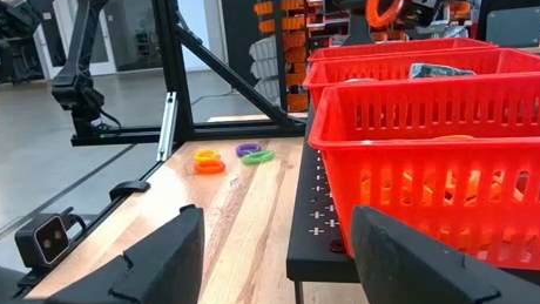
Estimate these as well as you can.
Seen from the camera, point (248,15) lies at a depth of 3.46 m.
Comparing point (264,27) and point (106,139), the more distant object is point (264,27).
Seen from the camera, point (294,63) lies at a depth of 3.10 m.
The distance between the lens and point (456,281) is 0.07 m.
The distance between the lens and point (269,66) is 3.21 m.
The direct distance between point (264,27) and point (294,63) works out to 0.37 m.
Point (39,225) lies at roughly 0.41 m from the camera.
